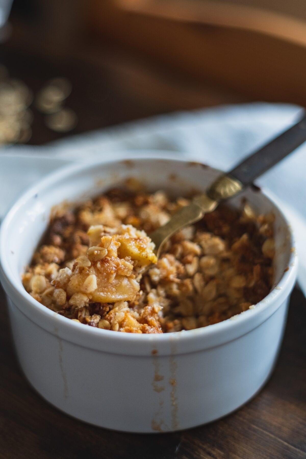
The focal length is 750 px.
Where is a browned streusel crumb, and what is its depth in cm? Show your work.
Location: (171, 284)
Edge pixels: (29, 266), (272, 260)
Span in pixels = √((272 − 29)² + (266 − 260)²) = 243 px
Physical span ≈ 8.0 cm
Depth = focal length × physical span ÷ span in pixels = 750 × 8.0 ÷ 243 = 24.7 cm
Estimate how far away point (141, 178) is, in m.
0.284
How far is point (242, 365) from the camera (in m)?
0.222
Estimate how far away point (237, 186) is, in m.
0.261
